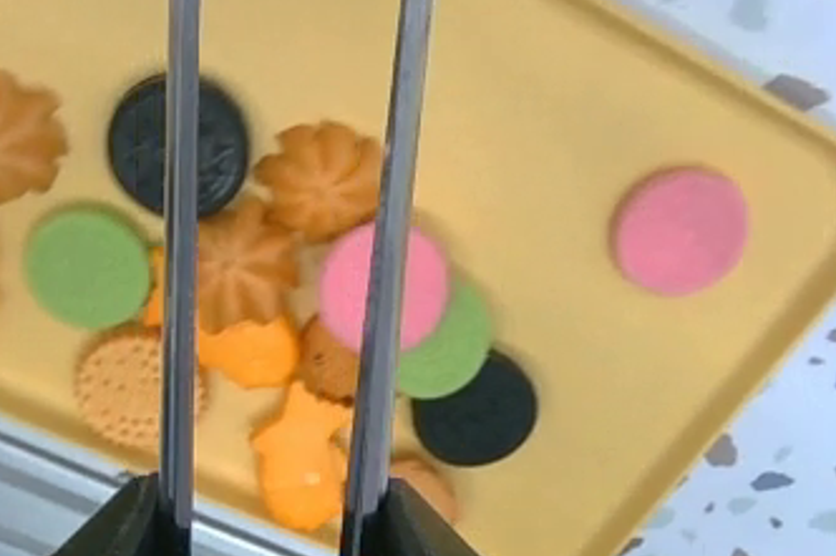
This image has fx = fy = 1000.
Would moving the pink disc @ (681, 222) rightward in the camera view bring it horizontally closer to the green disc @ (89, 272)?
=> No.
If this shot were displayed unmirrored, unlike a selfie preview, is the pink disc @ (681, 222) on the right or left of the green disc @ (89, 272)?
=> Right.
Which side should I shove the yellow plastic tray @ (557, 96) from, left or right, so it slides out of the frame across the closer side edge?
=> Left.
